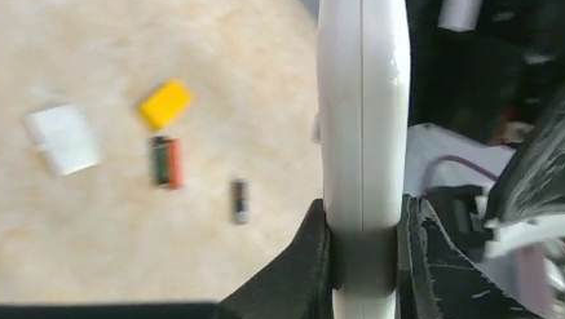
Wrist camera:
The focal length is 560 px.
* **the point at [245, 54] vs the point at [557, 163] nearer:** The point at [557, 163].
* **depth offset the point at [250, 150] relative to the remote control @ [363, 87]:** 18 inches.
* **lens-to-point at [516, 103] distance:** 10 inches.
